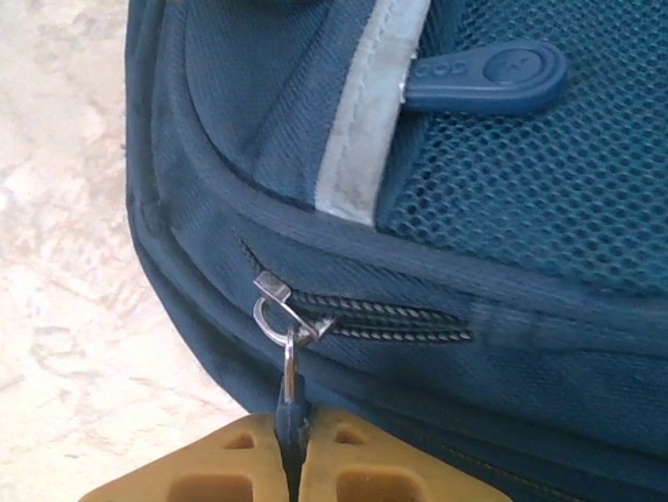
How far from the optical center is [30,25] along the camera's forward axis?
339 millimetres

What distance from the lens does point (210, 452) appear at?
7.6 cm

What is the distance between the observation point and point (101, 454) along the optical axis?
20.6 centimetres

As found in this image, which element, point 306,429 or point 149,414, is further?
point 149,414

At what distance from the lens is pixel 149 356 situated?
21.2 cm

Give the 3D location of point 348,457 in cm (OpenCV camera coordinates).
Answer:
(0.2, 2.9, 7.6)

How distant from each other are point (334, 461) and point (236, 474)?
1.3 cm

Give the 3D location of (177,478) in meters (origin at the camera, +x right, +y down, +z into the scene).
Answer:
(-0.020, 0.030, 0.069)

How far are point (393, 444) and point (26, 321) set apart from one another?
0.763 ft

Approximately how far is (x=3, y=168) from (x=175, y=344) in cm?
18.1

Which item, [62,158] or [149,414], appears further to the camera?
[62,158]

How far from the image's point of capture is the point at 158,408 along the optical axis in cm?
20.2

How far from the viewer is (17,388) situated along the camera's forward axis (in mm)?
238

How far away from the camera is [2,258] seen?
0.897ft

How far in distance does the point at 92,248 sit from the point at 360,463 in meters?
0.21

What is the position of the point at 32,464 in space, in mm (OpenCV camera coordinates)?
(-129, 91, 219)

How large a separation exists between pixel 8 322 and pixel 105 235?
2.76 inches

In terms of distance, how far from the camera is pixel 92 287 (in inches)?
9.38

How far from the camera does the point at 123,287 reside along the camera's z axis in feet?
0.75

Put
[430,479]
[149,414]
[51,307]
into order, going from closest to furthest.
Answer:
[430,479]
[149,414]
[51,307]

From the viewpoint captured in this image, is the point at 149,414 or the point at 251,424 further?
the point at 149,414

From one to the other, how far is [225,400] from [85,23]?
251 millimetres

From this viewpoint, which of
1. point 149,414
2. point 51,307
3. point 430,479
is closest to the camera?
point 430,479
